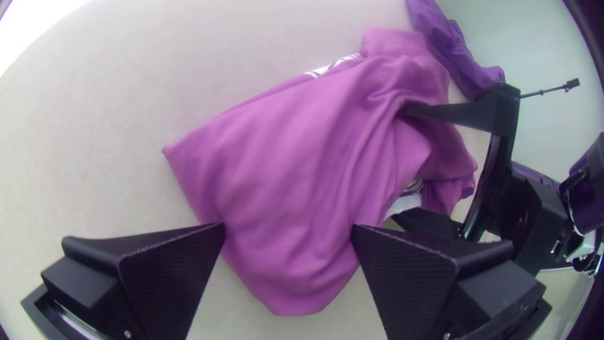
<question>Need depth of point (325,26) from the camera.</question>
<answer>17.6 cm</answer>
<question>what is distance of point (254,99) to the camera</question>
<answer>13.4 cm</answer>
<question>Which one is deeper in the image, point (391,320) or point (314,93)?</question>
<answer>point (314,93)</answer>
<question>What's the z-distance of point (374,98) from the camera?</question>
<answer>12.8 cm</answer>
